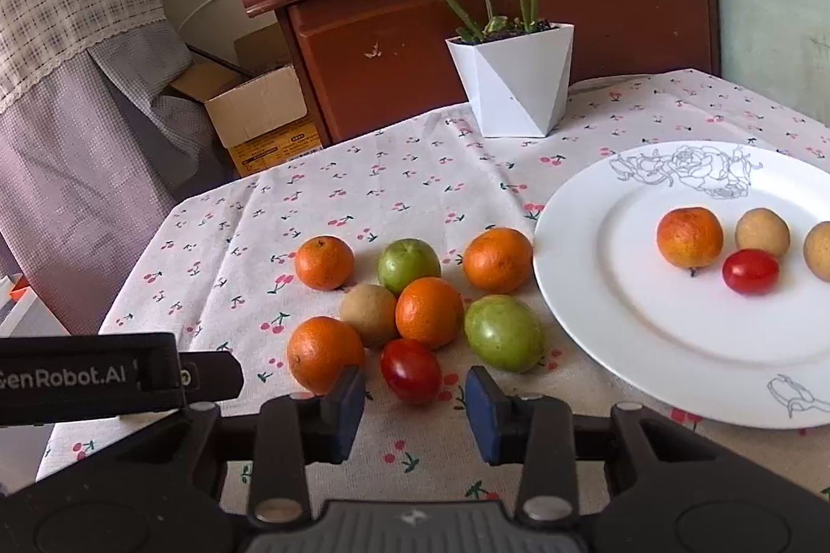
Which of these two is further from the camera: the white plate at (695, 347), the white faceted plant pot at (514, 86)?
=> the white faceted plant pot
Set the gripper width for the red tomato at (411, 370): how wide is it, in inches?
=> About 0.8 in.
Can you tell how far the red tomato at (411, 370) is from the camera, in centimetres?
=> The camera is 16.4 cm from the red tomato at (411, 370).
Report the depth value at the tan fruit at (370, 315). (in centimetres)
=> Close to 18.8 cm.
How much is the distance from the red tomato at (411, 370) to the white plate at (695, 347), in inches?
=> Around 4.3 in.
